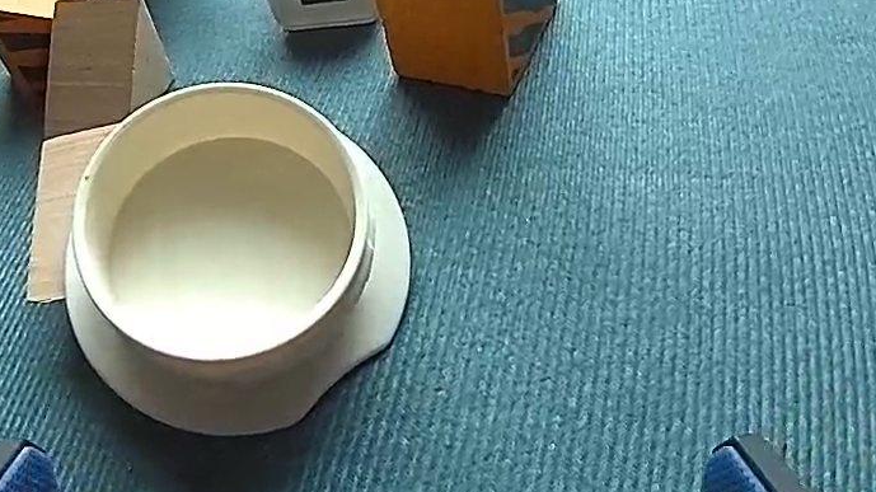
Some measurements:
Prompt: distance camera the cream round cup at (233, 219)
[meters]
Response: approximately 0.137 m

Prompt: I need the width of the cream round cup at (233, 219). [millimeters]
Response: approximately 60 mm

